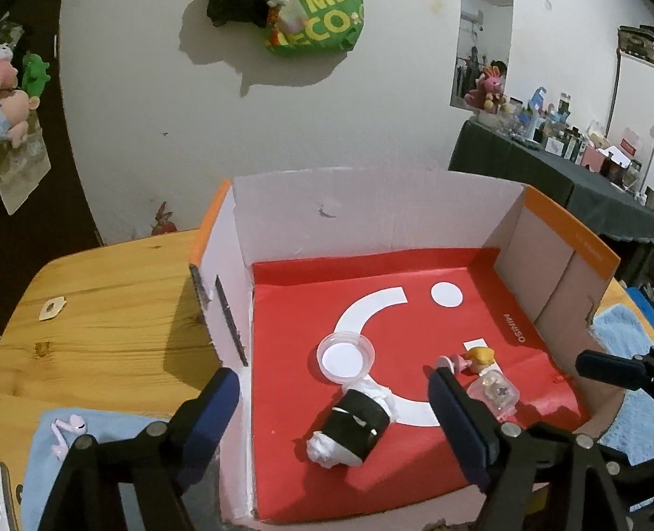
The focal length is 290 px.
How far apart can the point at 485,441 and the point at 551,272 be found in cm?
22.8

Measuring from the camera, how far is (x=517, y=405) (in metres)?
0.161

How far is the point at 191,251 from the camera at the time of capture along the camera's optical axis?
12.1 cm

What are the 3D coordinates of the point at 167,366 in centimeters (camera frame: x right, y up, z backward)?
(-13.3, -8.0, -20.1)

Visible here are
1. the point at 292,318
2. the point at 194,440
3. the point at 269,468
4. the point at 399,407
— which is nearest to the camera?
the point at 194,440

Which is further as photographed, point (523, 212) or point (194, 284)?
point (523, 212)

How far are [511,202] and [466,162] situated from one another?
1093 millimetres

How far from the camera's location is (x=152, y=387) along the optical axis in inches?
7.24

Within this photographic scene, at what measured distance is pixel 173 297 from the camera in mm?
264

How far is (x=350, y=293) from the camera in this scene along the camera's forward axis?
0.259 meters

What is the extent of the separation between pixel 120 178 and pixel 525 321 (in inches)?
59.22

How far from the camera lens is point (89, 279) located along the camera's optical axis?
28.7 cm

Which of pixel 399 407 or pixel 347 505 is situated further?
pixel 399 407

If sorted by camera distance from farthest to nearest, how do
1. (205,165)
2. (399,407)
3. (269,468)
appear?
1. (205,165)
2. (399,407)
3. (269,468)

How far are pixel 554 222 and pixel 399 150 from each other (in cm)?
111.6

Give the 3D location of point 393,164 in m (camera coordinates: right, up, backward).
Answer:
(0.299, 0.467, -1.240)

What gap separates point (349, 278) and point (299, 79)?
3.351ft

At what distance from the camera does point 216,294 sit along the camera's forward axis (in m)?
0.154

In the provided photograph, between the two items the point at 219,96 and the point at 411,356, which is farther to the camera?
the point at 219,96

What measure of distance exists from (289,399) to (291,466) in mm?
48

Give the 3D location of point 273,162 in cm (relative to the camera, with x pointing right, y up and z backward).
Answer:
(-22.9, 44.8, -116.5)

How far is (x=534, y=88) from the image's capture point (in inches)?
37.64

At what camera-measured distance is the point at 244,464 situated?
13.4 centimetres
